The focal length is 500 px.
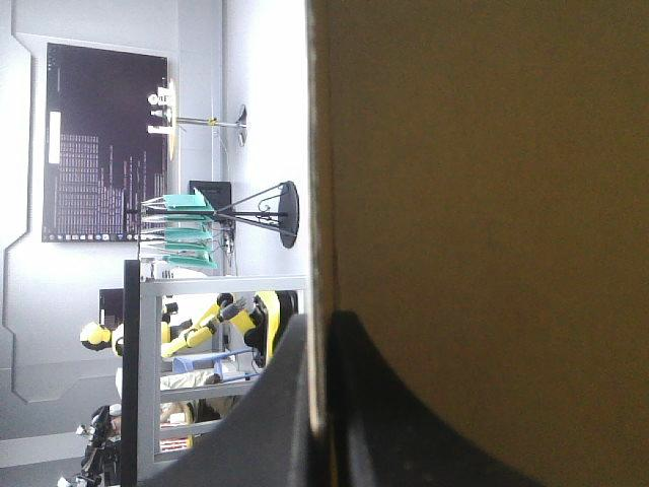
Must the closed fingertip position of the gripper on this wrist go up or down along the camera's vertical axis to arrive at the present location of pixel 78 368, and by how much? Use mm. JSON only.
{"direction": "down", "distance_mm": 1394}

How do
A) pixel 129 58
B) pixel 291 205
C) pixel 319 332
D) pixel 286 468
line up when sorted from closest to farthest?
pixel 286 468 < pixel 319 332 < pixel 291 205 < pixel 129 58

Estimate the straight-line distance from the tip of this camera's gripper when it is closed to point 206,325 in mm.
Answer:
3810

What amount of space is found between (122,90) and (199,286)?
4102 millimetres

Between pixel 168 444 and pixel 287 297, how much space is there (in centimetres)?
133.6

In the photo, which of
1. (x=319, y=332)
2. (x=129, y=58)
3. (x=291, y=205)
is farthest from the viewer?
(x=129, y=58)

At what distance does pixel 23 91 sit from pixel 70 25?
79.1 cm

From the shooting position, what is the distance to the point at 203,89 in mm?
5303

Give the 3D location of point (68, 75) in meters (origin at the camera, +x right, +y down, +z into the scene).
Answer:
(-2.457, -1.397, 4.941)

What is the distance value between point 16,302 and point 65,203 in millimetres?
1003

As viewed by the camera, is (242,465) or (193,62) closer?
(242,465)

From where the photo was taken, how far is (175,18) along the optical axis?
5240 mm

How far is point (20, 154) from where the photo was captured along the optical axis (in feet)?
15.337

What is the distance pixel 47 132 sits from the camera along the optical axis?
15.930 feet

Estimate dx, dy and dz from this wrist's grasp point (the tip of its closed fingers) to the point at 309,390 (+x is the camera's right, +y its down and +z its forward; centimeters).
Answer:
(-0.3, -0.3, -3.6)

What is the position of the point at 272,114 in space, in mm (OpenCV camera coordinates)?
(-393, -854, 4094)

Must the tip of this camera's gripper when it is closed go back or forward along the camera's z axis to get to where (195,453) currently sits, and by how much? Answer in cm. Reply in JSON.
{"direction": "back", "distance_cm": 5.4}

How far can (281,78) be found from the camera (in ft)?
12.793

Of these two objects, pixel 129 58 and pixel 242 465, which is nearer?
pixel 242 465

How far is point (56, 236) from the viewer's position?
483.9cm

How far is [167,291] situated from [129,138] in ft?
12.865

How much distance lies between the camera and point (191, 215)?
3.774 m

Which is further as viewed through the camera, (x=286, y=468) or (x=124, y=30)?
(x=124, y=30)

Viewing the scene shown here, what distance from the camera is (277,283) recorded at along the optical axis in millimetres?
1807

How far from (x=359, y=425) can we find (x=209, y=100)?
5521mm

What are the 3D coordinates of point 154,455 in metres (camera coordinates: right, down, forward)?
(-0.512, 0.732, 1.565)

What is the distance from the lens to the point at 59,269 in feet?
15.704
